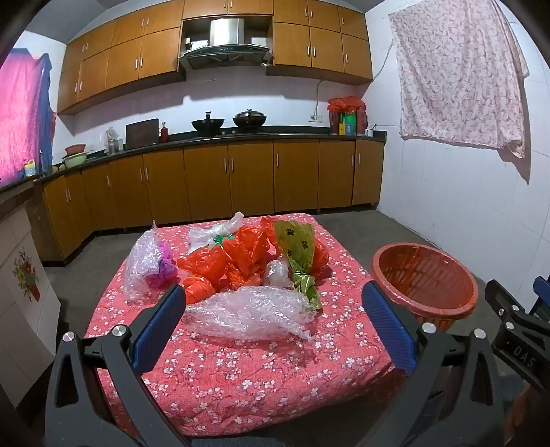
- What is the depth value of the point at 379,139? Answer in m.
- 1.841m.
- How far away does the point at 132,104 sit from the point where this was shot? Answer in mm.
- 1703mm.
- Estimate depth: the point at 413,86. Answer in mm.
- 1251mm.
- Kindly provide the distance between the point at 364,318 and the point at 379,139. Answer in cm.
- 206.7cm.
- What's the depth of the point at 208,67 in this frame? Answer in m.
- 1.730m.
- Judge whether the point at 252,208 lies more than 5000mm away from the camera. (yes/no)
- No.
